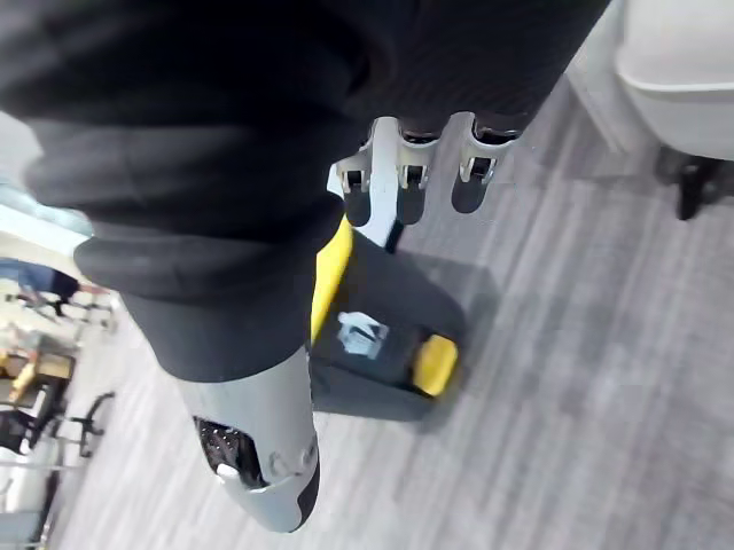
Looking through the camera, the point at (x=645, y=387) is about 51.2 cm away.
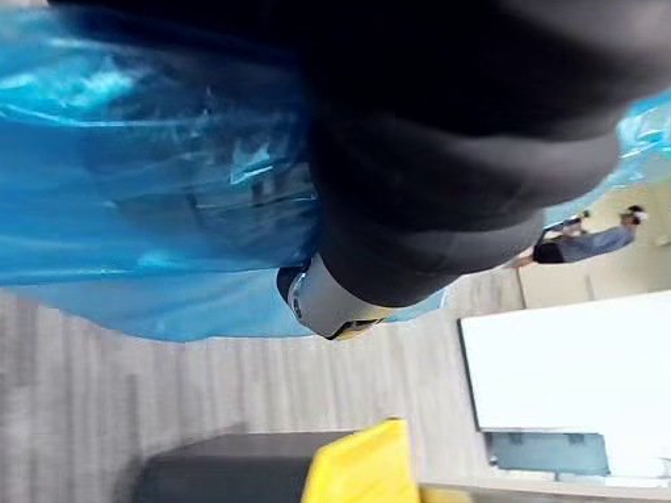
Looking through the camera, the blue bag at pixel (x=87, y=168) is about 9.1 cm away.
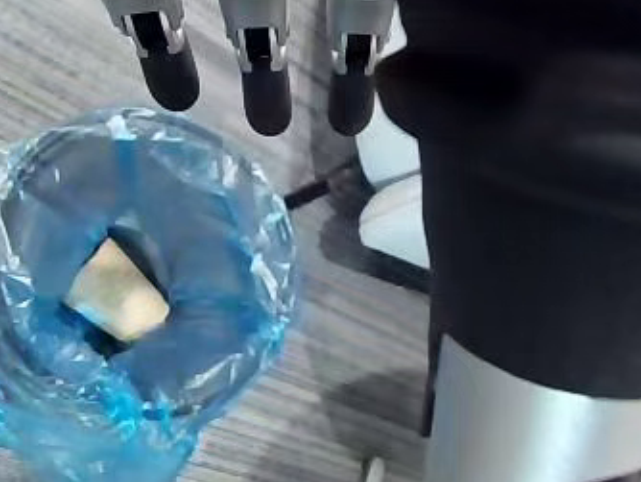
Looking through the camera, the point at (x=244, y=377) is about 46.2 cm away.
